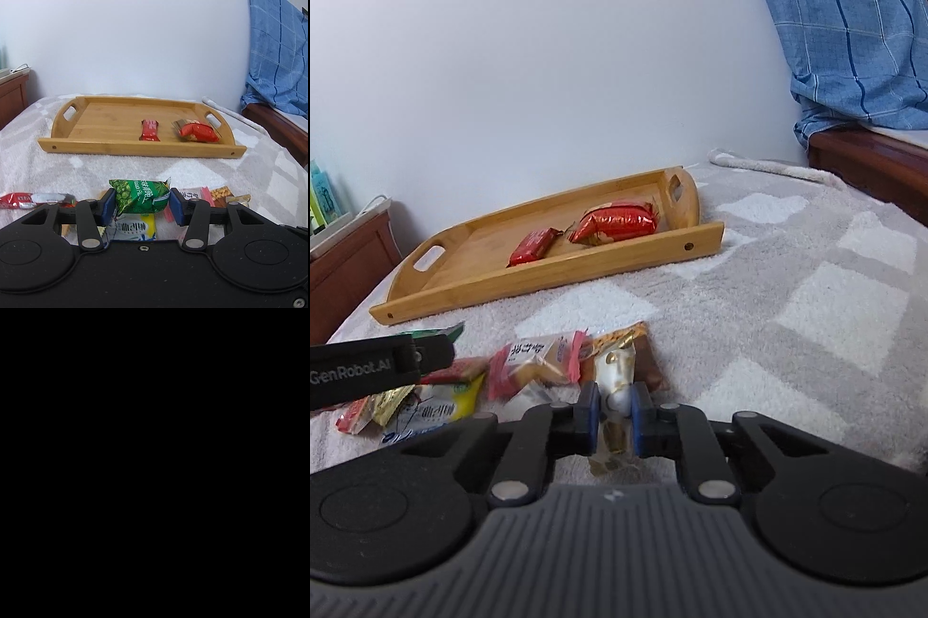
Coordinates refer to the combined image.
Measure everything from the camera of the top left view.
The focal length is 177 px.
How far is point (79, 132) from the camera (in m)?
0.333
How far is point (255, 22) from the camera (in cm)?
48.2
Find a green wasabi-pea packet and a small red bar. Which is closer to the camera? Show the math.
Green wasabi-pea packet: pixel (140, 195), depth ≈ 13.8 cm
Small red bar: pixel (150, 130), depth ≈ 32.5 cm
Compare the depths: 13.8 < 32.5
Answer: green wasabi-pea packet
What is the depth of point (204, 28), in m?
0.564
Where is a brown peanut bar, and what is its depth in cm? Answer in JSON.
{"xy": [222, 193], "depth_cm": 23.0}
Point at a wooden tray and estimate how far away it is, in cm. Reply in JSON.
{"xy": [97, 148], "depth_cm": 27.9}
